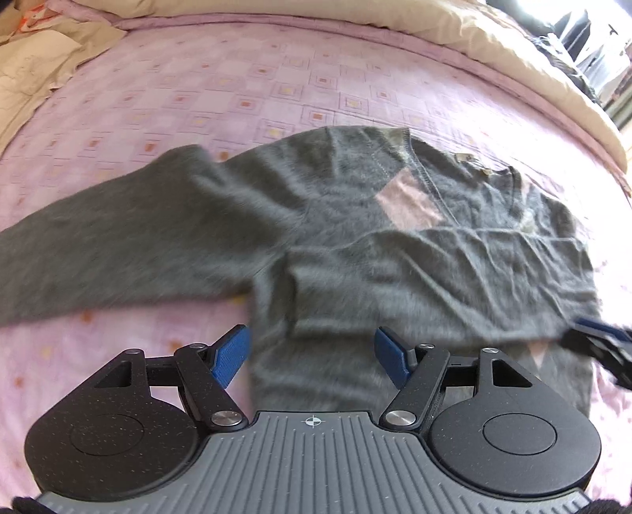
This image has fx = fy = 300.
Of the two, the spot at <303, 42> and the small grey sweater seen at <335, 221>, the farther is the spot at <303, 42>.
Measured from the camera, the pink bedsheet seen at <276, 79> is 341 mm away.
Of the cream duvet seen at <513, 51> and the spot at <434, 192>, the shallower in depth is the spot at <434, 192>.
The spot at <340, 122> sits 318 mm from the camera.
Between the spot at <247, 177> and the spot at <279, 306>, the one more in the foreground is the spot at <279, 306>.
